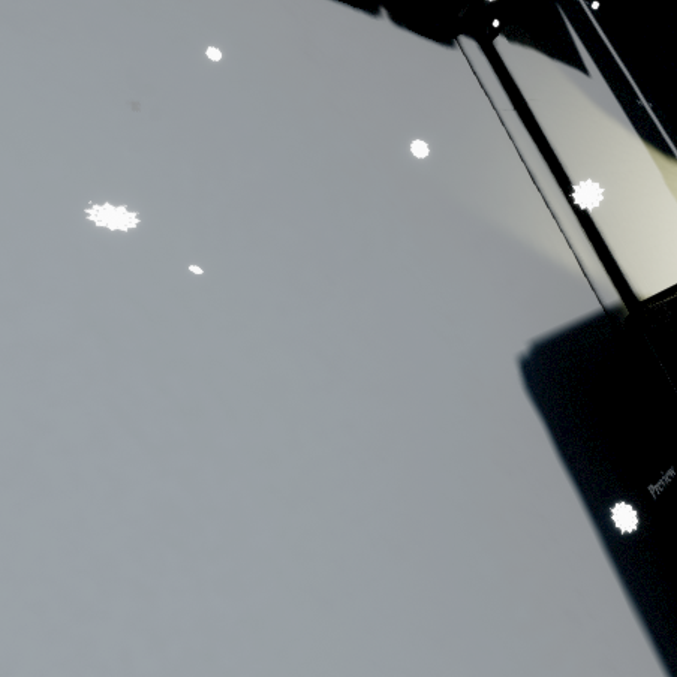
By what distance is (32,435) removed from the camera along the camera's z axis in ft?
9.22

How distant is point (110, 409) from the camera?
3.01 m

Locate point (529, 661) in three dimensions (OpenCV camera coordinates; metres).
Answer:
(1.45, 2.40, 3.70)

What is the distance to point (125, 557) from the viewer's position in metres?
2.82

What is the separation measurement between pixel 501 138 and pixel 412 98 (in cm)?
144

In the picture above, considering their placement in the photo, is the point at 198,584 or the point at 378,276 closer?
the point at 198,584

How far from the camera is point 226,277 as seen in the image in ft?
11.9

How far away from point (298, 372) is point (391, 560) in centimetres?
148

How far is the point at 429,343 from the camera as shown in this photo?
4291mm

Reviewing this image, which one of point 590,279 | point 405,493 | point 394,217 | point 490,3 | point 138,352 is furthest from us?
point 490,3

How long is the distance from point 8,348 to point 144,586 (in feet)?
5.00

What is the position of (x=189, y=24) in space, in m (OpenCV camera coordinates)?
(-1.35, -2.88, 4.28)

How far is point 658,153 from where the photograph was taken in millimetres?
7785

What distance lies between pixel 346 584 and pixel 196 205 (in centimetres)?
290

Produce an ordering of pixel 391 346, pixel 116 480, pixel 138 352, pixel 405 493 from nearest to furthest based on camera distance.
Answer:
pixel 116 480
pixel 138 352
pixel 405 493
pixel 391 346

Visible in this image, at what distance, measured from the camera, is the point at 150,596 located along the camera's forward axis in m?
2.82

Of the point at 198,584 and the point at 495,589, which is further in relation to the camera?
the point at 495,589

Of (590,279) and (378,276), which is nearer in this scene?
(378,276)

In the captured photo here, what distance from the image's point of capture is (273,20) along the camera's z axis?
15.8 feet

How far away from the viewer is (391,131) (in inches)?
199

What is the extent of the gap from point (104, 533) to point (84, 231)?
1.87 meters

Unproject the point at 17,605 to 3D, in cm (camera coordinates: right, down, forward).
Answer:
(-153, 127, 257)

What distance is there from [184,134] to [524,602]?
461 centimetres
